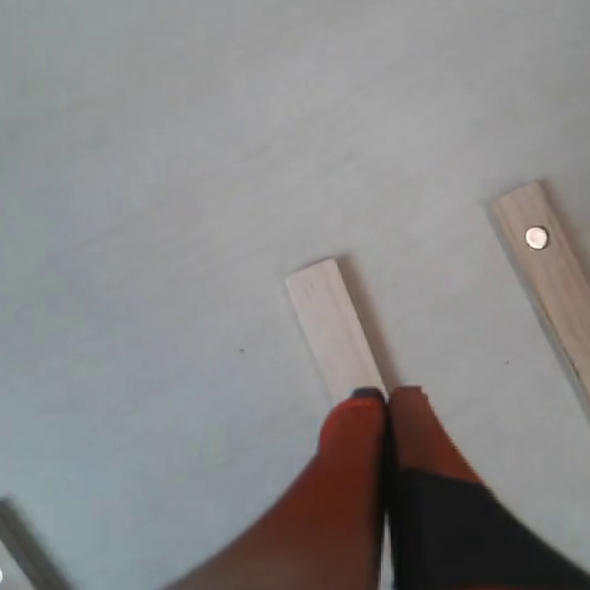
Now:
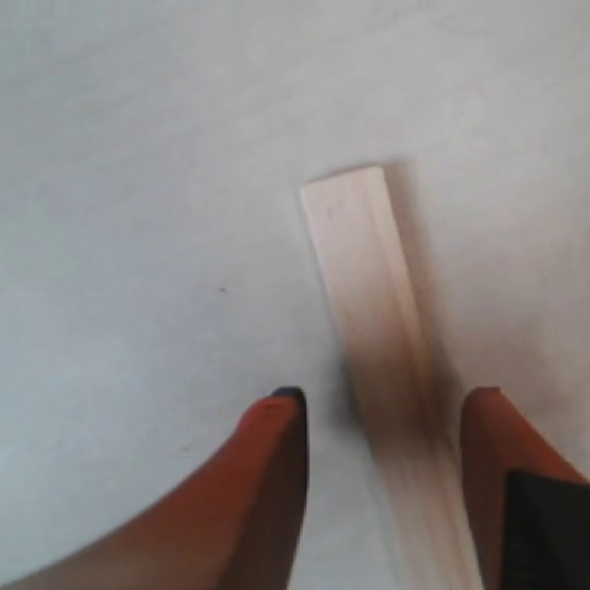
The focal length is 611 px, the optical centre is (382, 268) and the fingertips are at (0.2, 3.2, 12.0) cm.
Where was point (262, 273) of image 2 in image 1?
[265, 336]
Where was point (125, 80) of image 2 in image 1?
[163, 225]
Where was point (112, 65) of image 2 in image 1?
[154, 217]
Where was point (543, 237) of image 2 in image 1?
[445, 291]
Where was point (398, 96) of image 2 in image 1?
[340, 214]
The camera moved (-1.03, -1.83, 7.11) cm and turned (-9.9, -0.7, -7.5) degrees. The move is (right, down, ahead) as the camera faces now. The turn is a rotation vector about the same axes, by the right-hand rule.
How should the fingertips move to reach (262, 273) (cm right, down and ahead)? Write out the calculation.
Same point in image 1: (265, 336)
Lens distortion: small
Corrected for the turn = (265, 336) rotated by (9.9, 0.7, 7.5) degrees = (272, 215)
Disparity in y = 215 − 273 = -58 px
Pixels from centre = 215 − 268 = -53 px
Depth = (focal length × move down − pixels from centre × move ahead) ÷ disparity = (611 × (-1.83) − (-53) × 7.11) ÷ (-58) = (-1118.13 − (-376.83)) ÷ (-58) = -741.3 ÷ (-58) = 12.8 cm
Right of the camera = (x − centre x) × depth ÷ focal length = (262 − 382) × 12.8 ÷ 611 = -2.5 cm
Down from the camera = (y − centre y) × depth ÷ focal length = (273 − 268) × 12.8 ÷ 611 = 0.1 cm
Offset = (right, down, depth) − fingertips = (-2.5, 0.1, 12.8) − (0.2, 3.2, 12.0) = (-2.7, -3.1, 0.8) cm
Is that point where the fingertips would close? no
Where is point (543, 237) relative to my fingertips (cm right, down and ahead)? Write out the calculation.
Same point in image 1: (445, 291)
Lens distortion: small
Corrected for the turn = (445, 291) rotated by (9.9, 0.7, 7.5) degrees = (456, 194)
Disparity in x = 456 − 543 = -87 px
Pixels from centre = 456 − 382 = 74 px
Depth = (focal length × move right − pixels from centre × move ahead) ÷ disparity = (611 × (-1.03) − 74 × 7.11) ÷ (-87) = (-629.33 − 526.14) ÷ (-87) = -1155.47 ÷ (-87) = 13.3 cm
Right of the camera = (x − centre x) × depth ÷ focal length = (543 − 382) × 13.3 ÷ 611 = 3.5 cm
Down from the camera = (y − centre y) × depth ÷ focal length = (237 − 268) × 13.3 ÷ 611 = -0.7 cm
Offset = (right, down, depth) − fingertips = (3.5, -0.7, 13.3) − (0.2, 3.2, 12.0) = (3.3, -3.9, 1.3) cm
Is that point where the fingertips would close? no
